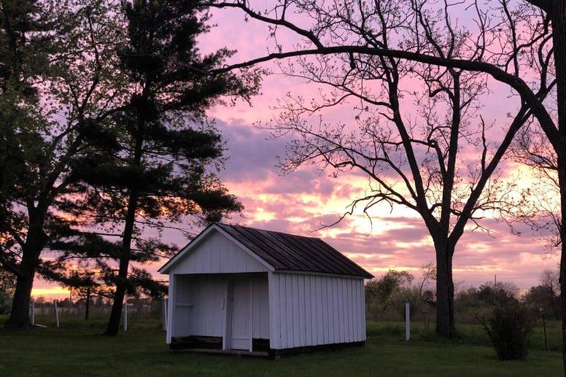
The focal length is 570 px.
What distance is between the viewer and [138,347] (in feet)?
62.9

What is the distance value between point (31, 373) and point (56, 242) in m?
11.2

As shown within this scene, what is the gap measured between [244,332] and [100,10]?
18.0 metres

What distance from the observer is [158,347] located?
19.3 m

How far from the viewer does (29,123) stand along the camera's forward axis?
24906 mm

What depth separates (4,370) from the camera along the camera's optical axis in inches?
514

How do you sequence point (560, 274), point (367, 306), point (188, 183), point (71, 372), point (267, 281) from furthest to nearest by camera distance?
1. point (367, 306)
2. point (188, 183)
3. point (267, 281)
4. point (71, 372)
5. point (560, 274)

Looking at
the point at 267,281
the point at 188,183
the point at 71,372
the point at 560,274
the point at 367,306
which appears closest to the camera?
the point at 560,274

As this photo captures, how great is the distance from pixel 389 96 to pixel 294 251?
10.1 meters

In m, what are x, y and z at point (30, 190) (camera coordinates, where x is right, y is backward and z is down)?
(-11.40, -25.92, 0.10)

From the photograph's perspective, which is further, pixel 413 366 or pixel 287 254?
pixel 287 254

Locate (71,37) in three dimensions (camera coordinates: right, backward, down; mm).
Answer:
(-10399, -28297, -7436)

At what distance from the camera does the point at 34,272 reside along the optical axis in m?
27.8

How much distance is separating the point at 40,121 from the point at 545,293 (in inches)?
1478

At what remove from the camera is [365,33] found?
1454 centimetres

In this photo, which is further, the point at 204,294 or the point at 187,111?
the point at 187,111

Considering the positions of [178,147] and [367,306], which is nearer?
[178,147]

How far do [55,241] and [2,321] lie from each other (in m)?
12.1

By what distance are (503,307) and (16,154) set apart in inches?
790

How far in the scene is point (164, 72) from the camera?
936 inches

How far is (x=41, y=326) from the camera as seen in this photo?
30.2m

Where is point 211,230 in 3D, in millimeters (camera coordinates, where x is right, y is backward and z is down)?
(-2128, -17016, 1231)

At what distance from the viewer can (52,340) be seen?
853 inches
